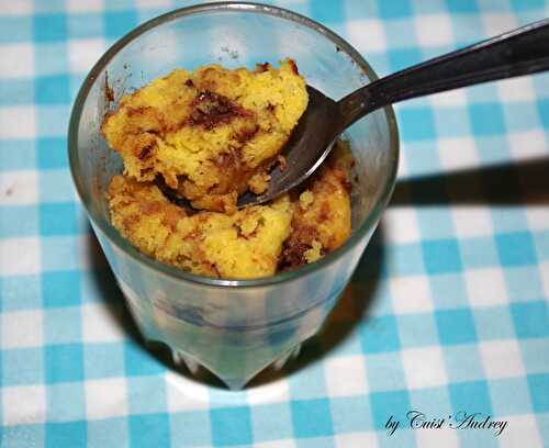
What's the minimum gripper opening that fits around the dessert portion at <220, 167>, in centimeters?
Best guess: 6.8 cm.
